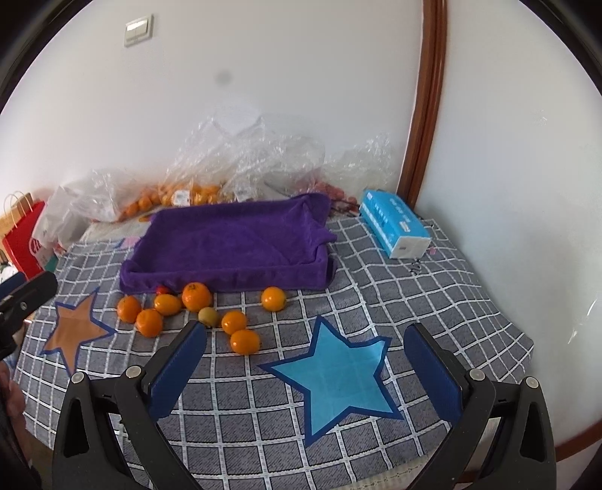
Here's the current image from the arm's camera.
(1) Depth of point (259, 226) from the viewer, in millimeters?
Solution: ~463 millimeters.
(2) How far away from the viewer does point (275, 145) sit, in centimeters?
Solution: ~38.6 centimeters.
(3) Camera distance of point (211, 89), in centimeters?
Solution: ~43.3 centimeters.
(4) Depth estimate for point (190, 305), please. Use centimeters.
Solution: ~28.6 centimeters.
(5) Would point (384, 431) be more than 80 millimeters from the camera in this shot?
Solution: Yes.
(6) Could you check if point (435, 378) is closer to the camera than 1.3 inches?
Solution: No.
